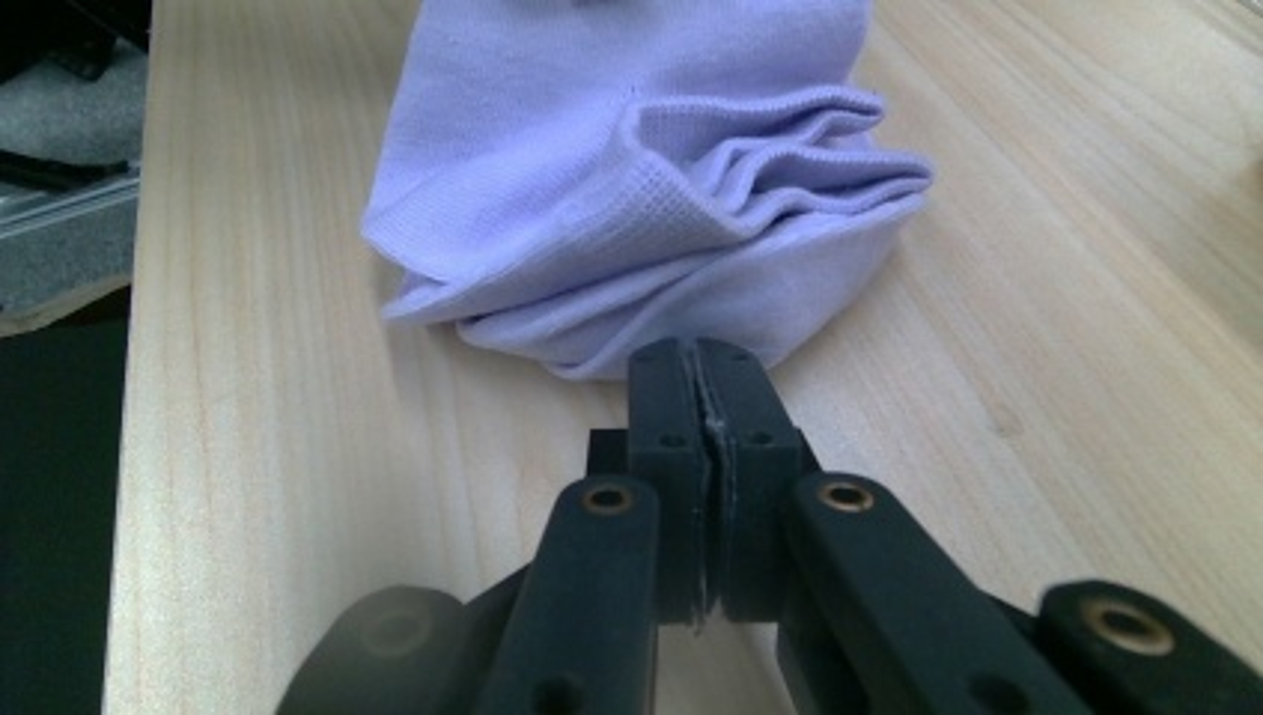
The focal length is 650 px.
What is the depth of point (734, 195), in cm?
9.2
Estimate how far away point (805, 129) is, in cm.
10.3
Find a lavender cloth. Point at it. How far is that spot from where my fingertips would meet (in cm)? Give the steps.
Where the fingertips would meet: at (681, 406), depth ≈ 11.2 cm
Lavender cloth: at (638, 189), depth ≈ 8.1 cm
Ahead = object depth − fingertip depth = 8.1 − 11.2 = -3.1 cm
Right of the fingertips ≈ -0.8 cm
Down from the fingertips ≈ -3.0 cm
Distance = √(ahead² + right² + down²) = √((-3.1)² + (-0.8)² + (-3.0)²) = 4.4 cm
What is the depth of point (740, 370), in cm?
8.7
